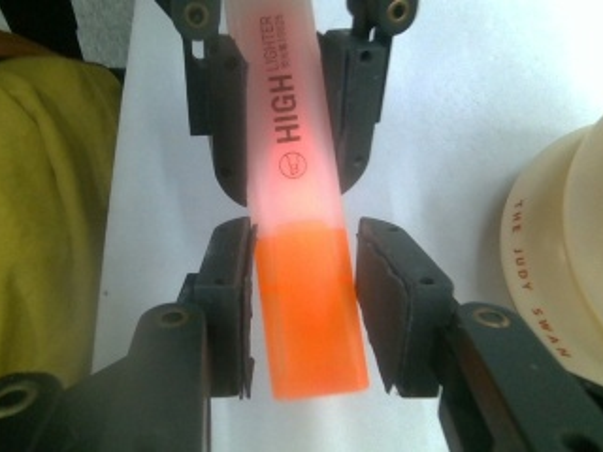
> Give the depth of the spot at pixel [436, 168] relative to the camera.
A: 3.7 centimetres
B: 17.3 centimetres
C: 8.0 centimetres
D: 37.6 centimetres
B
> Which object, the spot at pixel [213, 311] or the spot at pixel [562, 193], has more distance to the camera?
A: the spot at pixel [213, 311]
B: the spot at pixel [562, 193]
B
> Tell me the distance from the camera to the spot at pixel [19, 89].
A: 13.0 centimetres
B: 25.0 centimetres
B
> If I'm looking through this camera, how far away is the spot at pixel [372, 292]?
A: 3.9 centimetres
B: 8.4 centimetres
B
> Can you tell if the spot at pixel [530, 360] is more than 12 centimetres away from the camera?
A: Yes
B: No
B
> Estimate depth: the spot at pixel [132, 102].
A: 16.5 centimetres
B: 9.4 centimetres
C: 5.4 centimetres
A
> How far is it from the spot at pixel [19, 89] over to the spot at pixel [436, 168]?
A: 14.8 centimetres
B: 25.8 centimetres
B
